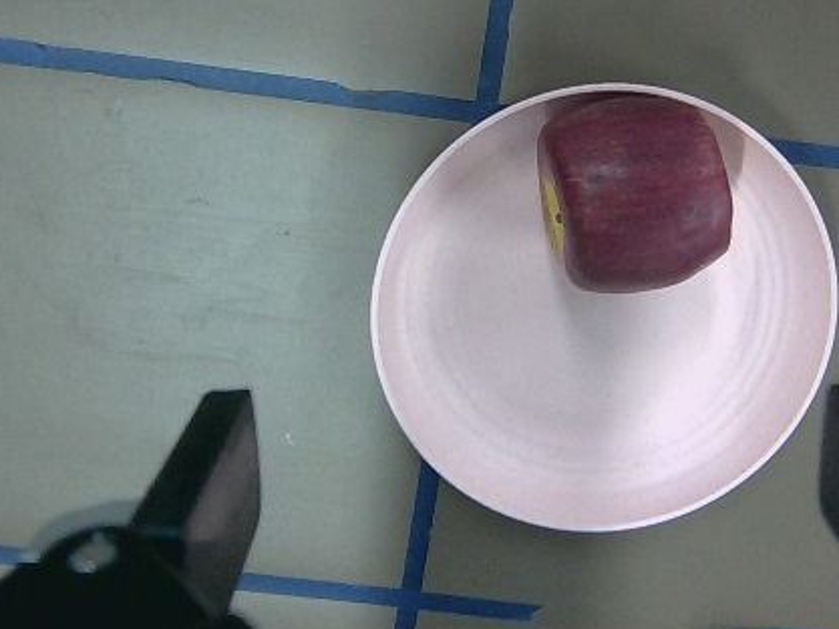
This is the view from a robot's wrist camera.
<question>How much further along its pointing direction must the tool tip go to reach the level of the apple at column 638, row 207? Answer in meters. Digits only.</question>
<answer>0.183</answer>
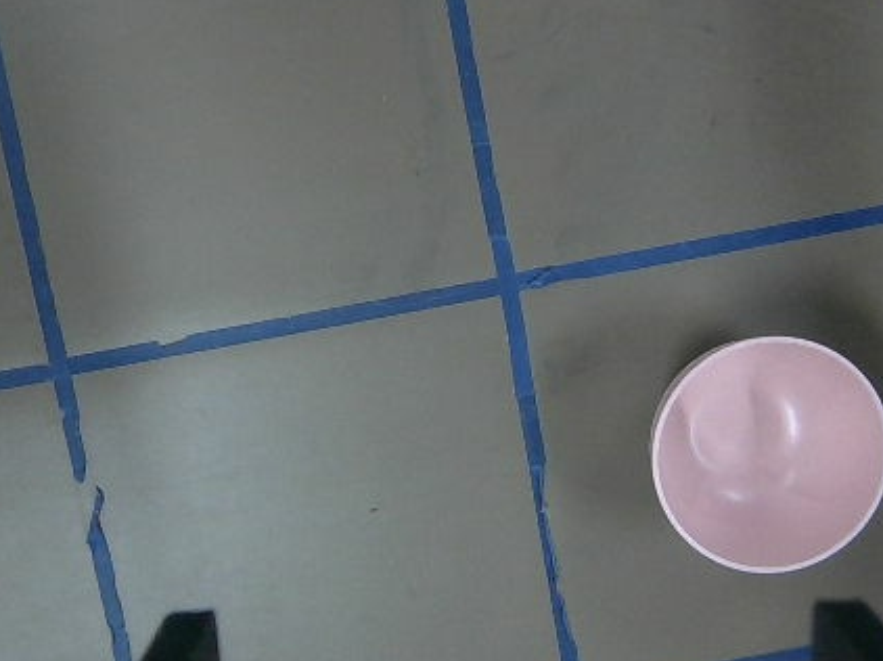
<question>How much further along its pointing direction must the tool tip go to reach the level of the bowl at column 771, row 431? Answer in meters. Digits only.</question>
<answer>0.370</answer>
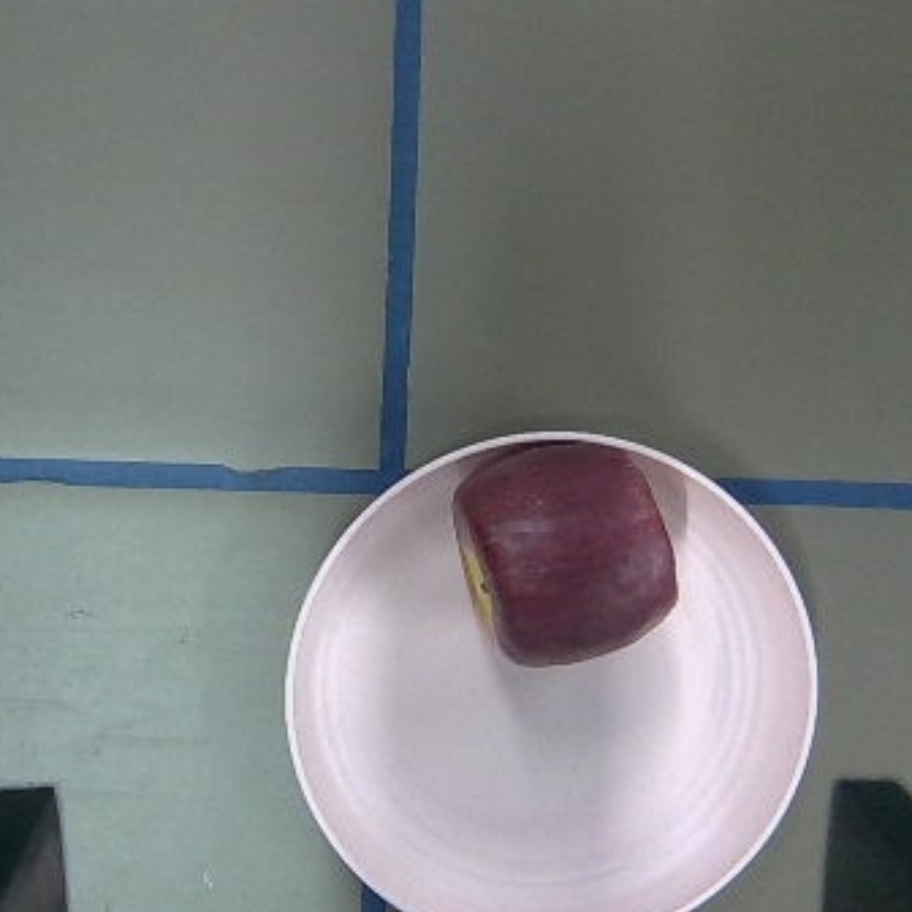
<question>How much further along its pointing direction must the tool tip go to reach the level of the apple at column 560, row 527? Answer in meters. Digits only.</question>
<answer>0.261</answer>
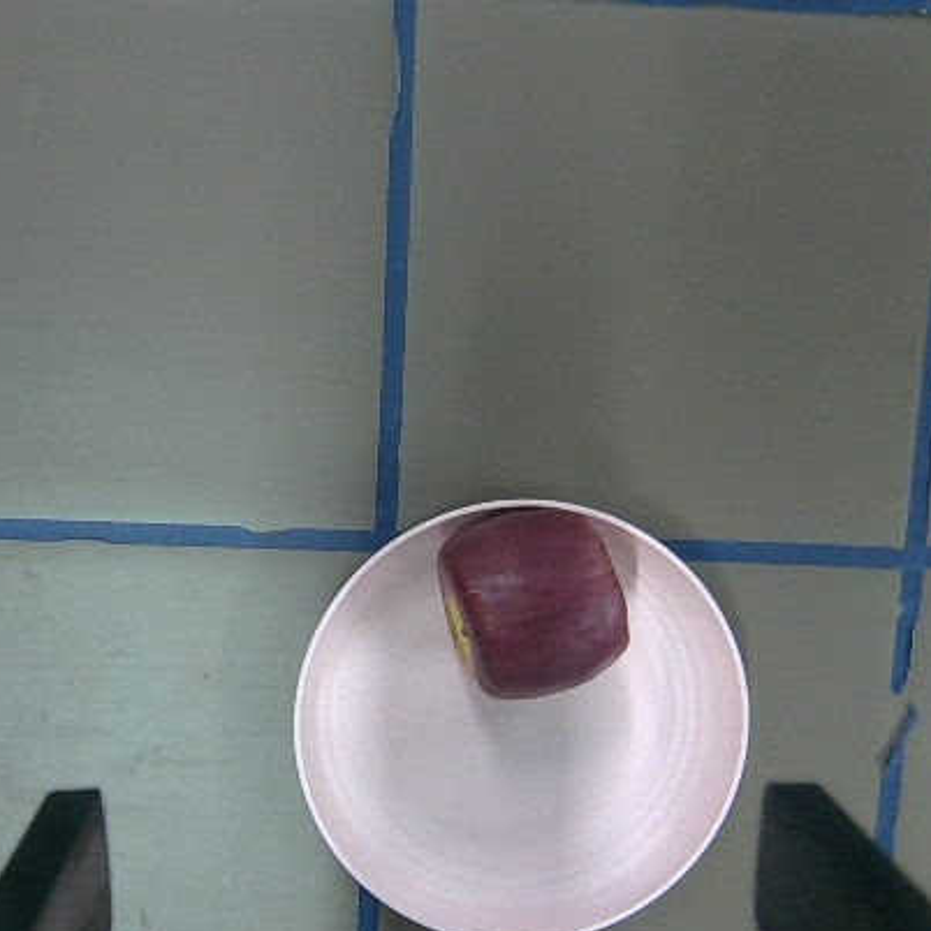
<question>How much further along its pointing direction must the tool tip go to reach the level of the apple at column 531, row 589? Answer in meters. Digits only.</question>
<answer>0.258</answer>
